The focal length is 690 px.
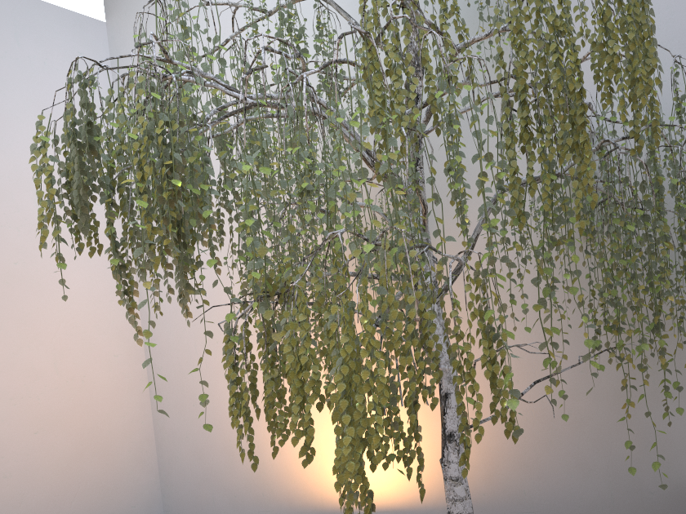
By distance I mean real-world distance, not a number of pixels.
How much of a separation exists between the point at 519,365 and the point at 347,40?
1831 mm

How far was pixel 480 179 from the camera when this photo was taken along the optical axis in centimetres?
159

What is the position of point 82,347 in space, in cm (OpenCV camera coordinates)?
(-139, 51, 420)

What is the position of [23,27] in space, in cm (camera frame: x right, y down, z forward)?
(-167, -120, 430)

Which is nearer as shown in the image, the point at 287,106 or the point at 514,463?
the point at 287,106

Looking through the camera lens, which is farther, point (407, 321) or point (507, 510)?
point (507, 510)

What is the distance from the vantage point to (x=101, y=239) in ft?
14.5

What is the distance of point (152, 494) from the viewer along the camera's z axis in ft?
14.2

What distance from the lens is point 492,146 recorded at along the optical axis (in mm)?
3077

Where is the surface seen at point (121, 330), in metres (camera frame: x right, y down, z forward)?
(-1.25, 0.44, 4.39)

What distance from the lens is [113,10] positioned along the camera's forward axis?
15.3 feet

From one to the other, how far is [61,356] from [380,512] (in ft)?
6.35

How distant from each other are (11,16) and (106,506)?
2.68 meters

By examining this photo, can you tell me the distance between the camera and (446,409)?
257cm

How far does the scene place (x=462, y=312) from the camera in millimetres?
3148

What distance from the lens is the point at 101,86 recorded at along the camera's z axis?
4593 mm

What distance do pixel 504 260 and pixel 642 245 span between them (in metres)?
0.53

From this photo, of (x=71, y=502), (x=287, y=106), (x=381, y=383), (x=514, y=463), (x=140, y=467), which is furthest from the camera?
(x=140, y=467)

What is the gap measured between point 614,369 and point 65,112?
2.11 meters

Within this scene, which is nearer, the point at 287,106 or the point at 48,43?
the point at 287,106

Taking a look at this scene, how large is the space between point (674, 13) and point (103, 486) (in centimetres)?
374

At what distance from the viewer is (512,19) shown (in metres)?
1.75

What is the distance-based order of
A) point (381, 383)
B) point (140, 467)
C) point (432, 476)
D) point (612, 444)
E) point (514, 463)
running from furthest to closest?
1. point (140, 467)
2. point (432, 476)
3. point (514, 463)
4. point (612, 444)
5. point (381, 383)
